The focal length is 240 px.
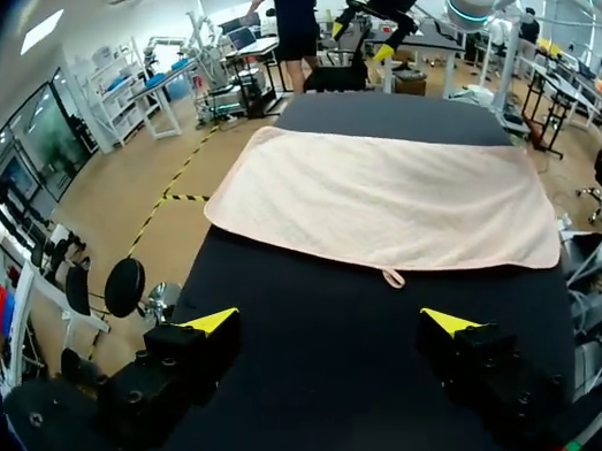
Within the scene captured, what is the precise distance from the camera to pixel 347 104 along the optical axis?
651 millimetres

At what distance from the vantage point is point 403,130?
1.732 feet

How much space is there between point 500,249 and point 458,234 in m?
0.08

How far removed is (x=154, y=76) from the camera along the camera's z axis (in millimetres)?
2090

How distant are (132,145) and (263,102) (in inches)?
81.03

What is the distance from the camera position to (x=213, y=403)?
10.16 inches

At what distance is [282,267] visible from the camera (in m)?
0.37

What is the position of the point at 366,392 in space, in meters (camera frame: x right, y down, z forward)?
(0.075, 0.207, 0.241)

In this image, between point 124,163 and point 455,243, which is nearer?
point 455,243

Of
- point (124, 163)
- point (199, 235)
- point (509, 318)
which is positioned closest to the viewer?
point (509, 318)

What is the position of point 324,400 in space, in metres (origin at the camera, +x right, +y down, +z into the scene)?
(0.022, 0.218, 0.245)

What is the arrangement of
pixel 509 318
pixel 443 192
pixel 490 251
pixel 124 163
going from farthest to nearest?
pixel 124 163, pixel 443 192, pixel 490 251, pixel 509 318

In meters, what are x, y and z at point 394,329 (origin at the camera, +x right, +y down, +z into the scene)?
(0.119, 0.138, 0.282)

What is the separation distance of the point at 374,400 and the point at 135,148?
3.58 metres

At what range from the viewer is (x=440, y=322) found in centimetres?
8.1

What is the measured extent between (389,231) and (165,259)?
1.51 meters

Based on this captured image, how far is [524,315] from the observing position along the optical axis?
230 mm

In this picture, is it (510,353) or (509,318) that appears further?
(509,318)

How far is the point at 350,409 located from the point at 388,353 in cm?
8.7

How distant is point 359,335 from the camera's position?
287 millimetres

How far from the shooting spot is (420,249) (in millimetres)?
337

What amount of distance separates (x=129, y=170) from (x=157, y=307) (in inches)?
78.86

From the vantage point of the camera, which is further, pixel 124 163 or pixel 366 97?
pixel 124 163
